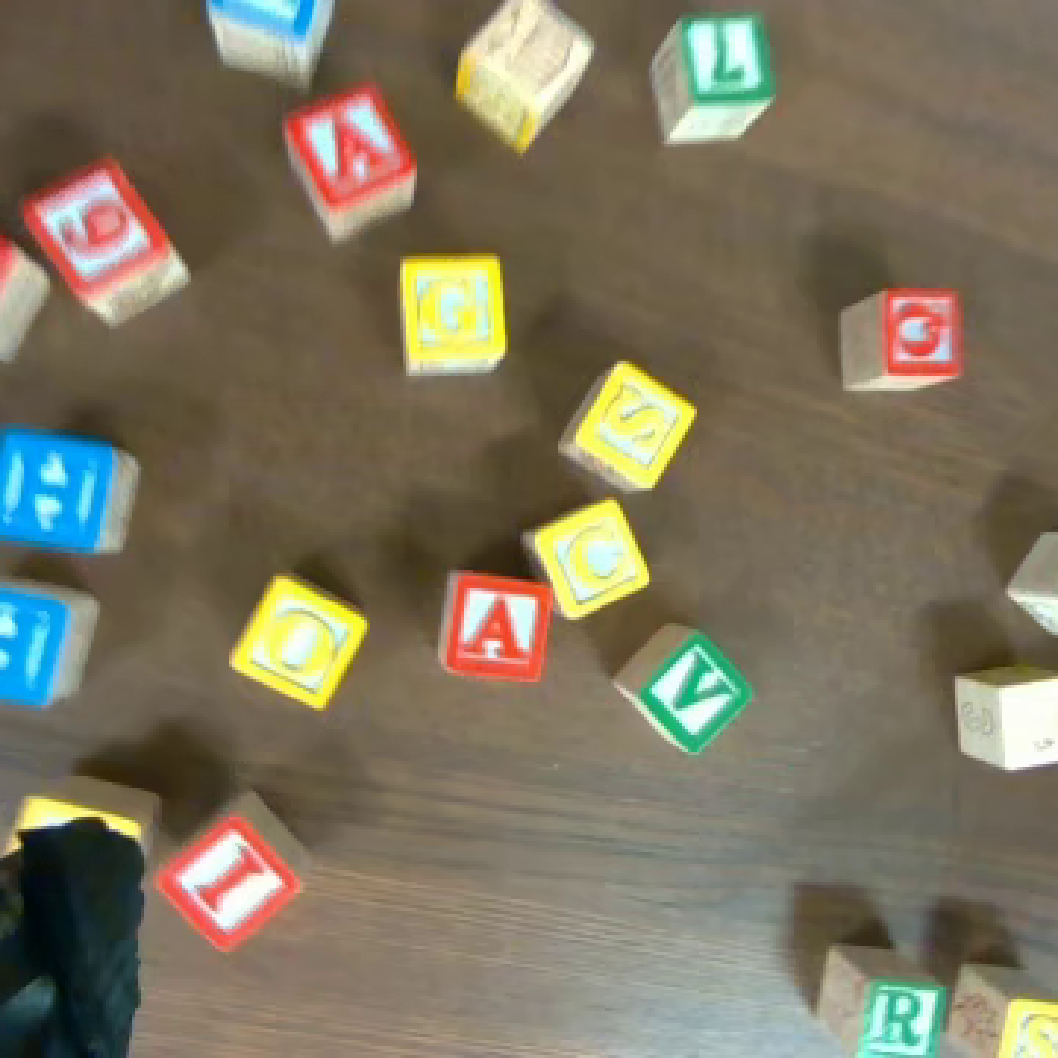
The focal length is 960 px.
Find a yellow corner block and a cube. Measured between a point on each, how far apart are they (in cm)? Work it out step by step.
Yellow corner block: at (301, 636), depth ~ 28.5 cm
Cube: at (22, 627), depth ~ 26.7 cm
Difference across the image ~ 7.4 cm
Depth difference = 28.5 - 26.7 = 1.8 cm
Straight-line distance = sqrt(difference across the image**2 + depth difference**2) = sqrt(7.4**2 + 1.8**2) = 7.6 cm
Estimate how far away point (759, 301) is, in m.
0.352
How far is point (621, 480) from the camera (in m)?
0.322
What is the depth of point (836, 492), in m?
0.358
